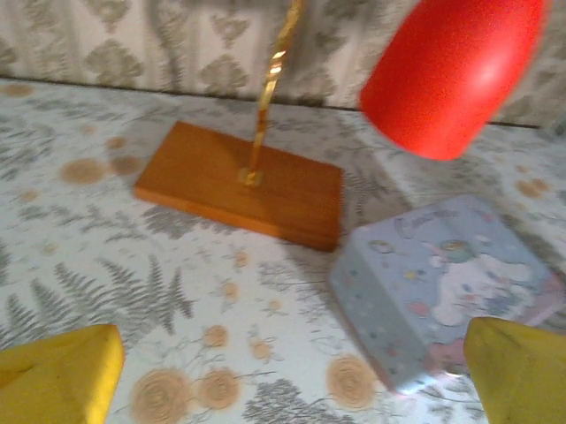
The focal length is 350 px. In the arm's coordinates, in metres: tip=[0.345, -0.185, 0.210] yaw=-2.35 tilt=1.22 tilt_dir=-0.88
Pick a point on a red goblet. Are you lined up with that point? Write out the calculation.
Red goblet: pixel (451, 71)
Where the gripper would land if lowered straight down: below the image
Gap right in the image: about 0.082 m
Gap up in the image: about 0.142 m
Image right, in the arm's axes = (cos(yaw), sin(yaw)) = (cos(-2.35), sin(-2.35)) = (-0.703, -0.711)
Image up, in the arm's axes = (-sin(yaw), cos(yaw)) = (0.711, -0.703)
Move = gap right * image right + gap up * image up = 0.082 * (-0.703, -0.711) + 0.142 * (0.711, -0.703) = (0.043, -0.158) m
New position = tip + move = (0.345, -0.185) + (0.043, -0.158) = (0.388, -0.343) m
Distance to move = sqrt(0.043^2 + (-0.158)^2) = 0.164 m
Lined up (within 0.02 m)? 0.164 >= 0.02, so no
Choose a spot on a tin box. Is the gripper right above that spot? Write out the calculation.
Tin box: pixel (442, 286)
Where the gripper would land if lowered straight down: below the image
Gap right in the image: about 0.155 m
Gap up in the image: about 0.105 m
Image right, in the arm's axes = (cos(yaw), sin(yaw)) = (cos(-2.35), sin(-2.35)) = (-0.703, -0.711)
Image up, in the arm's axes = (-sin(yaw), cos(yaw)) = (0.711, -0.703)
Move = gap right * image right + gap up * image up = 0.155 * (-0.703, -0.711) + 0.105 * (0.711, -0.703) = (-0.034, -0.184) m
New position = tip + move = (0.345, -0.185) + (-0.034, -0.184) = (0.311, -0.369) m
Distance to move = sqrt((-0.034)^2 + (-0.184)^2) = 0.187 m
Lined up (within 0.02 m)? 0.187 >= 0.02, so no
